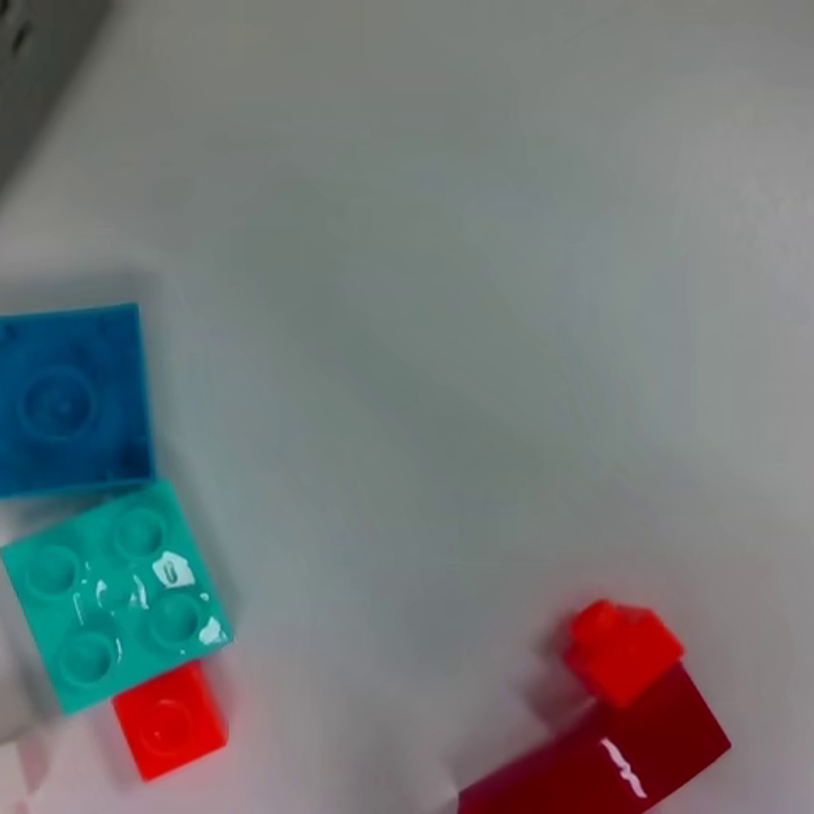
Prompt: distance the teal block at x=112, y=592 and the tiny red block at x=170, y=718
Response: Roughly 24 mm

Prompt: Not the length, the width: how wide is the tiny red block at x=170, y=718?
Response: Roughly 16 mm

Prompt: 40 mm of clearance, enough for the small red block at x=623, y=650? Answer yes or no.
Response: Yes

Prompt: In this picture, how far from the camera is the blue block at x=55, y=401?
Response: Roughly 182 mm

